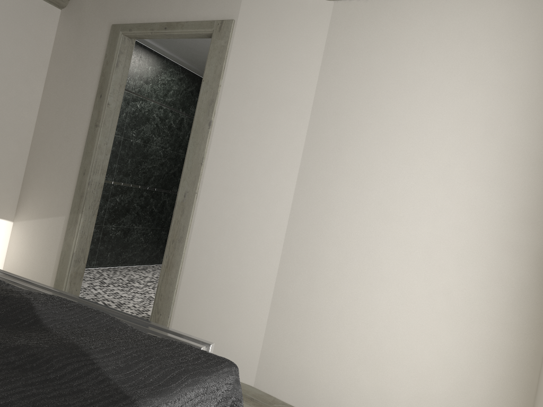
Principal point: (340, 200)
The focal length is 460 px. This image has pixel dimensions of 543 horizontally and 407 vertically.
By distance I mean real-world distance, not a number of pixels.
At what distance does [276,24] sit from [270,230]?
1482mm

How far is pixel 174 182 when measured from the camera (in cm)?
666

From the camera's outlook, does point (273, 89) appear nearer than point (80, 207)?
Yes

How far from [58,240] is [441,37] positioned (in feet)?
12.2

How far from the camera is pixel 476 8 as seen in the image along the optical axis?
2691mm

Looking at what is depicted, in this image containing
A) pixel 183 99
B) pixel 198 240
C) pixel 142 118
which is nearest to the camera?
pixel 198 240

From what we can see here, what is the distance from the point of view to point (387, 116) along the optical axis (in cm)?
288

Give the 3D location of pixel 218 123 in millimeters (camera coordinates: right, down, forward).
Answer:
(-902, -565, 3407)

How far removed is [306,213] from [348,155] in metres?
0.48

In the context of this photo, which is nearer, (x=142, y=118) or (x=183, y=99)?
(x=142, y=118)

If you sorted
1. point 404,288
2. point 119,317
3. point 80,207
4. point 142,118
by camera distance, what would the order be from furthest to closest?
1. point 142,118
2. point 80,207
3. point 404,288
4. point 119,317

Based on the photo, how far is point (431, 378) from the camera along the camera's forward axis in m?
2.55

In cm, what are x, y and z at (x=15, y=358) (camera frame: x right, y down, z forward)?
(-75, 36, 106)

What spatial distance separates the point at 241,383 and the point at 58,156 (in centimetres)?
285

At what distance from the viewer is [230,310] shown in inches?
127

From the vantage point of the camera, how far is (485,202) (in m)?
2.53

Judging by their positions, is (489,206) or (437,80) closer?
(489,206)

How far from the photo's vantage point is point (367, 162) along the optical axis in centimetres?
291

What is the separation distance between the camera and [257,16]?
11.1 ft

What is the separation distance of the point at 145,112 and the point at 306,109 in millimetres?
3579

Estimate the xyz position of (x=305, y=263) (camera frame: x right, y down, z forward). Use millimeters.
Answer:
(-236, 414, 3043)

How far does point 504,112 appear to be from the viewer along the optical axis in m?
2.54

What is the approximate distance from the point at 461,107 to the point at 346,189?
33.8 inches
